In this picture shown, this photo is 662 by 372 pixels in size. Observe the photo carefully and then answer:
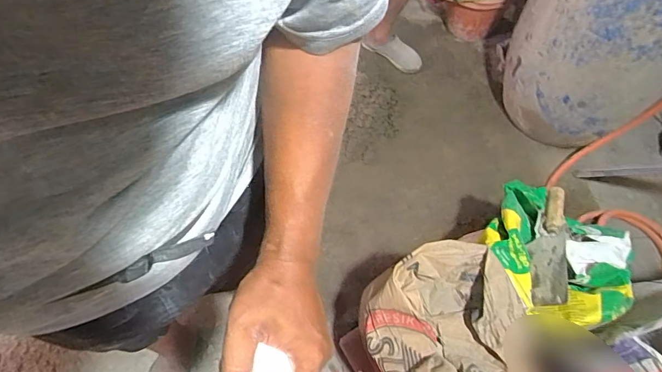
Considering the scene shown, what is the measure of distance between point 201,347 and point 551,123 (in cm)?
117.3

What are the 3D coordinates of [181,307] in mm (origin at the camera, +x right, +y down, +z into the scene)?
(-193, 157, 539)

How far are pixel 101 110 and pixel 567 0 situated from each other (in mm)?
1144

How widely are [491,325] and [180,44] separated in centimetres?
71.6

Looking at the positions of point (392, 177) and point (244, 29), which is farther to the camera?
point (392, 177)

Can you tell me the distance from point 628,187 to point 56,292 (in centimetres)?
148.4

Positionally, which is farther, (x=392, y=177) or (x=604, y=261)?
(x=392, y=177)

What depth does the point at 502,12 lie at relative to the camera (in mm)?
1665

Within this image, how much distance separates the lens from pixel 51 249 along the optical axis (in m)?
0.193

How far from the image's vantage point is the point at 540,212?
92.0cm

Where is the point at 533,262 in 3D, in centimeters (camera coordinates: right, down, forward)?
(42.7, 16.1, 87.1)

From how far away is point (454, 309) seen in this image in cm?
79.6

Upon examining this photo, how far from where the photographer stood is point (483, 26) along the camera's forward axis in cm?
150.5

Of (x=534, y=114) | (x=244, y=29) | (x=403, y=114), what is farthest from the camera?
(x=403, y=114)

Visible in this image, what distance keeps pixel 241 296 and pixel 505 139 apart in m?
1.292

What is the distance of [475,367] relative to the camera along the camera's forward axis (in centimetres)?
70.3

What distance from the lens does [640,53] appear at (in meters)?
0.942

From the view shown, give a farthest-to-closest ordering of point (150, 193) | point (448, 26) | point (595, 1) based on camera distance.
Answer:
point (448, 26)
point (595, 1)
point (150, 193)

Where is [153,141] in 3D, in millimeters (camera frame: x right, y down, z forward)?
(-90, -23, 211)

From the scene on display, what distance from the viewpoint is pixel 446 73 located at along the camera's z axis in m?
1.612

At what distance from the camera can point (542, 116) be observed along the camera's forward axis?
1.229 meters

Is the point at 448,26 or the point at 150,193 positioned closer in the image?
the point at 150,193

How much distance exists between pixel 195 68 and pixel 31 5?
0.195 feet
